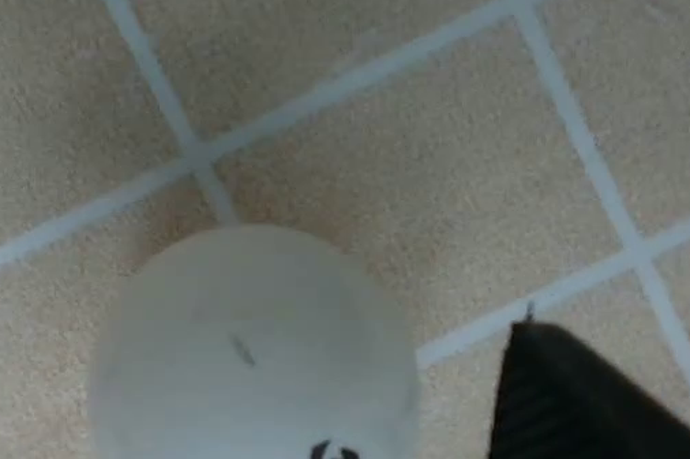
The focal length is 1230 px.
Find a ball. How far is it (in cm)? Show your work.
Location: (257, 354)
Edges: (89, 398), (419, 398)
Apparent size = 419 - 89 = 330 px
Physical size ~ 3.7 cm
Distance = focal length * physical size / apparent size = 1230 * 3.7 / 330 = 13.8 cm
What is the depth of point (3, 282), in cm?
16.5
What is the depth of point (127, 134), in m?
0.16
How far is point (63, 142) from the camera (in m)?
0.16
